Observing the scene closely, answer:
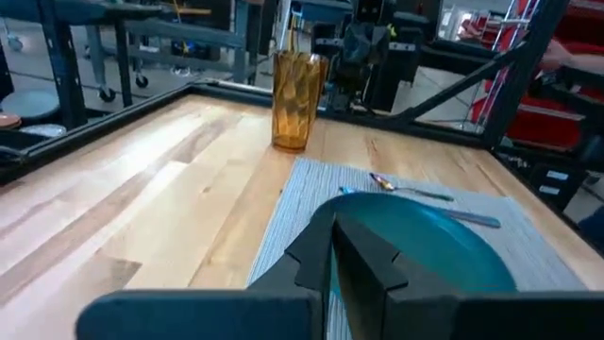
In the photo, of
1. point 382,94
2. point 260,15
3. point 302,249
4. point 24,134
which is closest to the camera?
point 302,249

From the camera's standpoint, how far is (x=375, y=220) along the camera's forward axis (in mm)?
366

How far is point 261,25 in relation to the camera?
2.859 m

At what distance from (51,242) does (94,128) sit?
0.814ft

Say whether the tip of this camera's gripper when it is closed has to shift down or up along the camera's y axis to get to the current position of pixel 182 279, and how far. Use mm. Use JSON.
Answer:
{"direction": "down", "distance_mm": 74}

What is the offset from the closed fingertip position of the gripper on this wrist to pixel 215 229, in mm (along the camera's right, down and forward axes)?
(-107, 42, 223)

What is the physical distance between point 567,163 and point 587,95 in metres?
0.249

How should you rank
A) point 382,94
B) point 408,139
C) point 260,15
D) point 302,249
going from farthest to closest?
point 260,15 > point 382,94 > point 408,139 > point 302,249

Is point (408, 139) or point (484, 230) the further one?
point (408, 139)

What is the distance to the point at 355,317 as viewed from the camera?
0.079 metres

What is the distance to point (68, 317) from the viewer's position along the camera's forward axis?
22.3 centimetres

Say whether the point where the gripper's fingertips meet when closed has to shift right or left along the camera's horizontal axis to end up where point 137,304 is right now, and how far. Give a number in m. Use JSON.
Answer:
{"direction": "left", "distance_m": 0.029}

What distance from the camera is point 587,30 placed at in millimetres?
1886

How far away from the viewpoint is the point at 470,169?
601 mm

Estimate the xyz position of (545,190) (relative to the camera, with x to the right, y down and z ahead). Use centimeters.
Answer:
(60.7, 4.3, 76.1)

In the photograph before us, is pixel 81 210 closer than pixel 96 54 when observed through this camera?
Yes

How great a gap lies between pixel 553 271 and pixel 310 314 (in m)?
0.425

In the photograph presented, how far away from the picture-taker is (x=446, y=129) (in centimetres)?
76.4

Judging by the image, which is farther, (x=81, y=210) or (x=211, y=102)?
(x=211, y=102)

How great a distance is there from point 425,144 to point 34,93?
2746 millimetres

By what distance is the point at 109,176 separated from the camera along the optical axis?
15.39 inches

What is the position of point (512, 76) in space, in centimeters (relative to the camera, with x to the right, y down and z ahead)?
(45.6, -21.3, 66.3)

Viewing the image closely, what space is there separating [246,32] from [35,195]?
269.7 centimetres

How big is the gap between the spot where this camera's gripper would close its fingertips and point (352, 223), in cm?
1.5

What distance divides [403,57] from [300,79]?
0.197 m

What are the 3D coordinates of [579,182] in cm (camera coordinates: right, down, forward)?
(66.9, 2.3, 73.4)

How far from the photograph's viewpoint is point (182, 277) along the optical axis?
0.270 meters
